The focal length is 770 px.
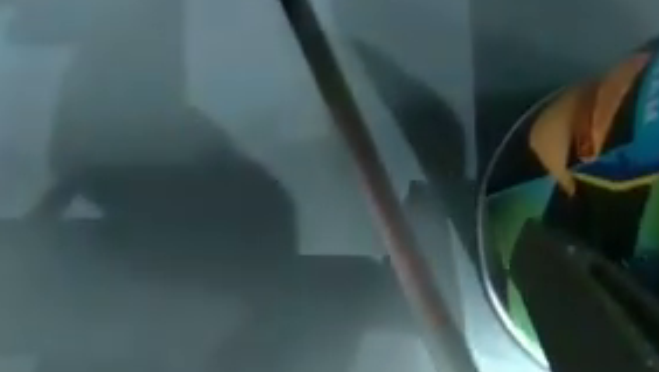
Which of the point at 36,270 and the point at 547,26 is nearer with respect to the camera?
the point at 36,270

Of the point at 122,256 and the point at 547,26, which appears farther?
the point at 547,26

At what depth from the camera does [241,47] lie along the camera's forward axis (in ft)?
0.567

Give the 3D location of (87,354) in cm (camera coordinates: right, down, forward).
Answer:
(-5.0, 3.5, 15.4)

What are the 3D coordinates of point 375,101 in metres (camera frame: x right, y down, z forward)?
(0.009, -0.018, 0.177)

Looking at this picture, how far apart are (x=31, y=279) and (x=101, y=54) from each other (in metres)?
0.051

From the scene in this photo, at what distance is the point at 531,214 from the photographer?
0.502 ft

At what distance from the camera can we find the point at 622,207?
0.419ft

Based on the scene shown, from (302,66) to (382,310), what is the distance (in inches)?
2.19

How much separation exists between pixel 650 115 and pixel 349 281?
0.067 m

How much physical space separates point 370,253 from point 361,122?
2.9cm

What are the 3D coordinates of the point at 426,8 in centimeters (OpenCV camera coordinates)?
(2.0, -3.8, 18.2)

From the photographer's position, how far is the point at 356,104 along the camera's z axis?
0.577 feet

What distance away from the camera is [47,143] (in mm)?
160

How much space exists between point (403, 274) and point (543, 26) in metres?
0.063

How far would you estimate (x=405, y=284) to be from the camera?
0.171m

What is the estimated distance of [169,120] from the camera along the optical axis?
167mm

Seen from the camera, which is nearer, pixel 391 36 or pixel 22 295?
pixel 22 295

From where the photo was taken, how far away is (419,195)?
0.175m

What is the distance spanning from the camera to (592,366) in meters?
0.113
